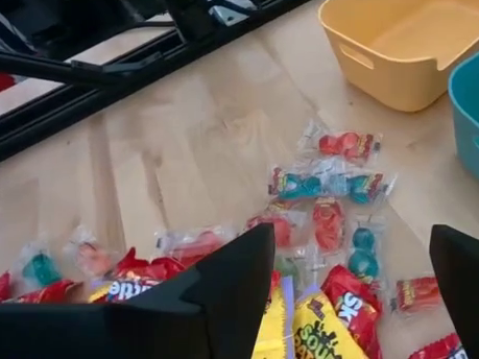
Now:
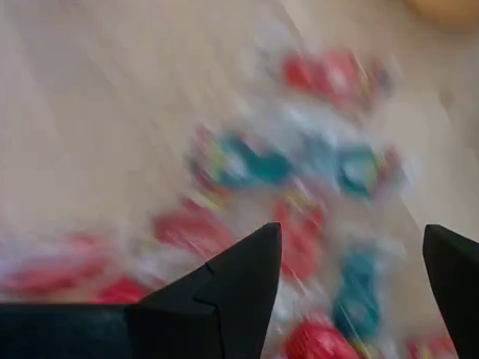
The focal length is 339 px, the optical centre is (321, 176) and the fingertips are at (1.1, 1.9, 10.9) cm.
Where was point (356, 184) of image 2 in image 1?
[359, 193]
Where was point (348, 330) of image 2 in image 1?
[357, 272]
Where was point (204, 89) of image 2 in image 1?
[277, 156]
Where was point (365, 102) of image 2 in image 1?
[365, 155]
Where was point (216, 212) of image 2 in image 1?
[281, 212]
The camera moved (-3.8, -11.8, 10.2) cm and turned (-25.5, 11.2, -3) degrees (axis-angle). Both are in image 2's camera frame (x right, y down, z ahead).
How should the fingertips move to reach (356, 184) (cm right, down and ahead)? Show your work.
Match in image 1: (359, 193)
Lens distortion: small
Without the rotation = (359, 193) rotated by (25.5, -11.2, 3) degrees = (295, 35)
Shift in y = 35 - 184 = -149 px
Pixels from centre = 35 - 176 = -141 px
Depth = (focal length * move down - pixels from centre * move ahead) / shift = (339 * (-11.8) - (-141) * 10.2) / (-149) = (-4000.2 - (-1438.2)) / (-149) = -2562 / (-149) = 17.2 cm
Right of the camera = (x - centre x) * depth / focal length = (356 - 321) * 17.2 / 339 = 1.8 cm
Down from the camera = (y - centre y) * depth / focal length = (184 - 176) * 17.2 / 339 = 0.4 cm
From the fingertips = (right, down, depth) - fingertips = (1.8, 0.4, 17.2) - (1.1, 1.9, 10.9) = (0.7, -1.5, 6.3) cm
If I closed now, would that point be between the fingertips? no
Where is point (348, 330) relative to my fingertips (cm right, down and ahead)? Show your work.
Match in image 1: (357, 272)
Lens distortion: small
Without the rotation = (357, 272) rotated by (25.5, -11.2, 3) degrees = (288, 118)
Shift in y = 118 - 330 = -212 px
Pixels from centre = 118 - 176 = -58 px
Depth = (focal length * move down - pixels from centre * move ahead) / shift = (339 * (-11.8) - (-58) * 10.2) / (-212) = (-4000.2 - (-591.6)) / (-212) = -3408.6 / (-212) = 16.1 cm
Right of the camera = (x - centre x) * depth / focal length = (348 - 321) * 16.1 / 339 = 1.3 cm
Down from the camera = (y - centre y) * depth / focal length = (330 - 176) * 16.1 / 339 = 7.3 cm
From the fingertips = (right, down, depth) - fingertips = (1.3, 7.3, 16.1) - (1.1, 1.9, 10.9) = (0.2, 5.4, 5.2) cm
If I closed now, would that point be between the fingertips? no
